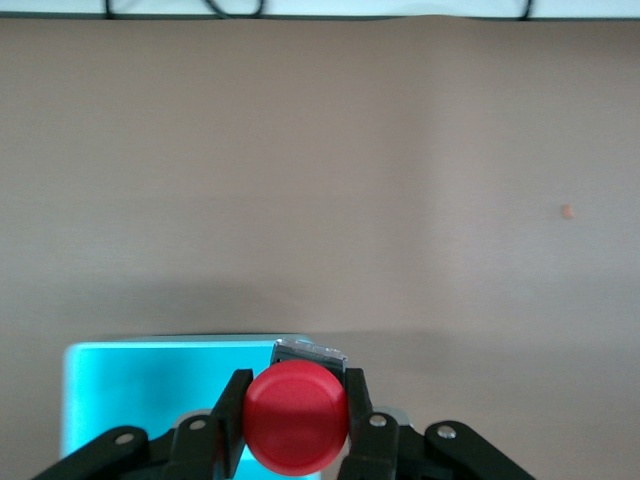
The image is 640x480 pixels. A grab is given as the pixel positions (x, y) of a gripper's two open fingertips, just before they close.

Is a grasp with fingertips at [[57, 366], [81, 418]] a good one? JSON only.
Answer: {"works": false, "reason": "finger_hits_object"}

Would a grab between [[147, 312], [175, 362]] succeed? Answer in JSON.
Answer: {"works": true}

